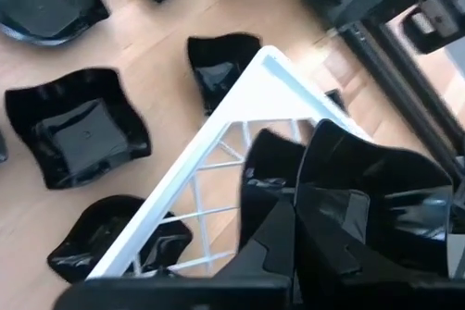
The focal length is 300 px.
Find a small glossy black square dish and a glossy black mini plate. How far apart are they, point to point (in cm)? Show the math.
Small glossy black square dish: pixel (77, 123), depth ≈ 27.0 cm
Glossy black mini plate: pixel (75, 257), depth ≈ 24.1 cm
Offset in the image plane ≈ 11.4 cm
Depth offset = 27.0 − 24.1 = 2.9 cm
Total distance = √(offset in the image plane² + depth offset²) = √(11.4² + 2.9²) = 11.8 cm
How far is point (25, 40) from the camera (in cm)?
25.0
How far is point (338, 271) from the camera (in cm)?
5.9
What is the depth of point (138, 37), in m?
0.31
